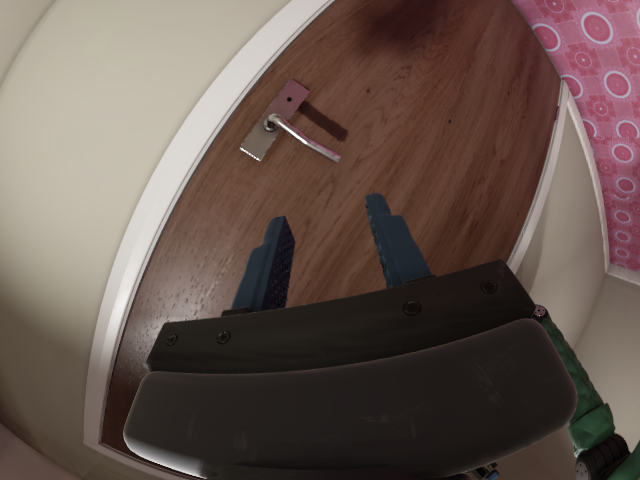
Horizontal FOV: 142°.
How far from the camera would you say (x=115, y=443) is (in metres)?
0.413

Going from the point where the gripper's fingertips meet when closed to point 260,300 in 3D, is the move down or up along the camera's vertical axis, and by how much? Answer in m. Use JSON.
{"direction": "down", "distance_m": 0.035}

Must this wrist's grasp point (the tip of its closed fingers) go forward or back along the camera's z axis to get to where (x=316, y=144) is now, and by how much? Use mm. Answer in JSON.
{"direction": "forward", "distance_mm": 204}

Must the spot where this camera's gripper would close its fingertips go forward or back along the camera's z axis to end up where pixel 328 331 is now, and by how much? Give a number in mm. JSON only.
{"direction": "back", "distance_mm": 93}

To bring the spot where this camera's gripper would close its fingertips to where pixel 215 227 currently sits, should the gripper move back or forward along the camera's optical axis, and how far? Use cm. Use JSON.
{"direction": "forward", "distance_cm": 24.9}

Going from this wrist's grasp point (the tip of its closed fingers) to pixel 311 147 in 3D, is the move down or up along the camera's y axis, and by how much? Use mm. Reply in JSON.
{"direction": "up", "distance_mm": 121}

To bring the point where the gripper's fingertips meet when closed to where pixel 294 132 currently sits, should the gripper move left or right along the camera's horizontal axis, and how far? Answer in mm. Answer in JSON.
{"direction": "left", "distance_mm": 41}

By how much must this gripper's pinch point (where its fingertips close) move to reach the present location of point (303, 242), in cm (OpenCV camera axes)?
(-3.3, 1.6, 29.6)

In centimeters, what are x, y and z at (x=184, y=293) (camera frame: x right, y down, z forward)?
(-23.9, 9.4, 40.7)

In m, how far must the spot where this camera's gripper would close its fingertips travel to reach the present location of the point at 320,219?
0.297

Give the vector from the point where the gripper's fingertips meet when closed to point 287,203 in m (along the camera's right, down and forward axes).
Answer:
(-0.059, -0.049, 0.275)

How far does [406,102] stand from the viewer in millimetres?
446

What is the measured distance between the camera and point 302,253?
1.483 feet

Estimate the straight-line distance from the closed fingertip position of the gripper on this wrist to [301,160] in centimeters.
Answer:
29.4

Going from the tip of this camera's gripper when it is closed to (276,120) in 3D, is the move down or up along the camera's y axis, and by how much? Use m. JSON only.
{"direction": "up", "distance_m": 0.156}

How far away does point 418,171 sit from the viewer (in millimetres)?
483

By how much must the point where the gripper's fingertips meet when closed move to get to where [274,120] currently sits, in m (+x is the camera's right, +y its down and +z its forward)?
(-0.069, -0.156, 0.183)

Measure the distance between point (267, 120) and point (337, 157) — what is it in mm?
119
